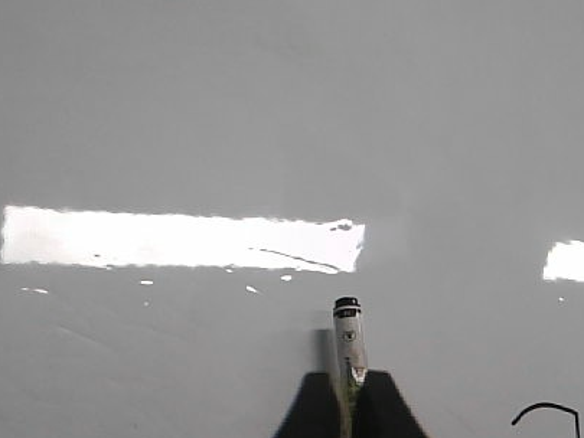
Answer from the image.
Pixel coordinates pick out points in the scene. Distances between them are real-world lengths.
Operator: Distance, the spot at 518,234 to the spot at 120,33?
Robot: 0.288 m
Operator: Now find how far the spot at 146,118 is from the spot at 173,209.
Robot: 0.057 m
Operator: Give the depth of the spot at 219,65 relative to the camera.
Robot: 0.444 m
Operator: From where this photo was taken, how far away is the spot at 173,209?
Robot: 0.388 m
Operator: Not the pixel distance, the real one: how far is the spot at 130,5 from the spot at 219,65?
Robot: 0.062 m
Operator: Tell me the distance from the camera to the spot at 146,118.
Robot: 0.406 m
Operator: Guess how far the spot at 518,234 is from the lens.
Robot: 0.484 m
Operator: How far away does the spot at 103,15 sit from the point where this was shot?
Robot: 0.426 m
